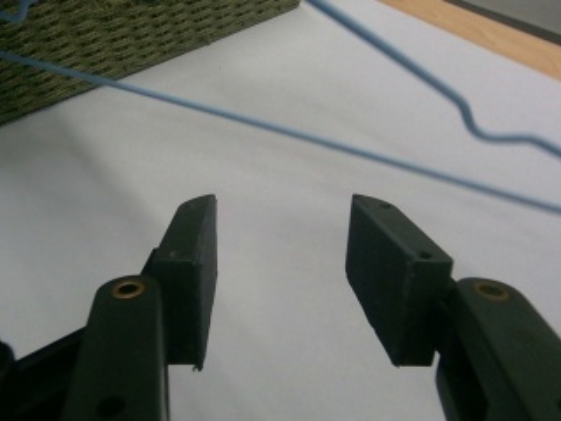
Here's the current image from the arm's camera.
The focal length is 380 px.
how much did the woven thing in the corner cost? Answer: can't tell from the photo
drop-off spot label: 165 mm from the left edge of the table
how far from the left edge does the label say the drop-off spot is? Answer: the label says it's 165 mm from the left edge.
Tell me the distance from the viewpoint to point column 330, row 271. Answer: 258 mm
What distance separates the basket near column 114, row 44 from the camera? Answer: 362 mm
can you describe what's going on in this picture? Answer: a dark two-fingered gripper is open over a plain white surface. thin blue rods or wires stretch across the view, one of them with a bend in it. there's a woven greenish-brown item in the top left and a strip of wood-look surface in the top right.
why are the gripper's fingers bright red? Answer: they aren't red, they're a dark, nearly black colour.
